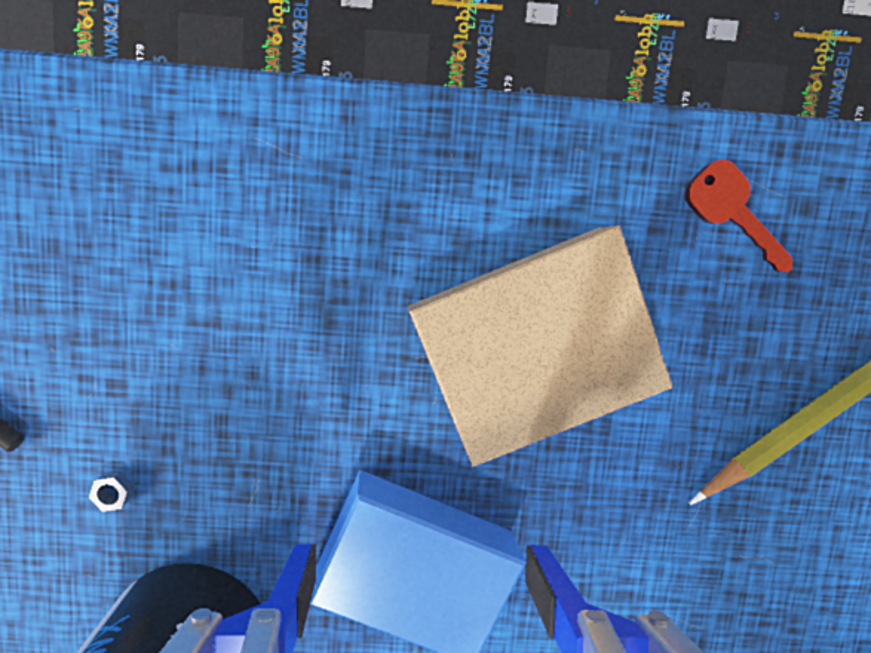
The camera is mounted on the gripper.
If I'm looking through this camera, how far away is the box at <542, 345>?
200 mm.

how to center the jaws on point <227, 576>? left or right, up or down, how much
Left by 75 mm / down by 32 mm.

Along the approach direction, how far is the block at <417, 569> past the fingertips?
30 mm.

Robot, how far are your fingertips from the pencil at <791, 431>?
158 mm.

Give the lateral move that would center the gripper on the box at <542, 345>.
Right by 44 mm.

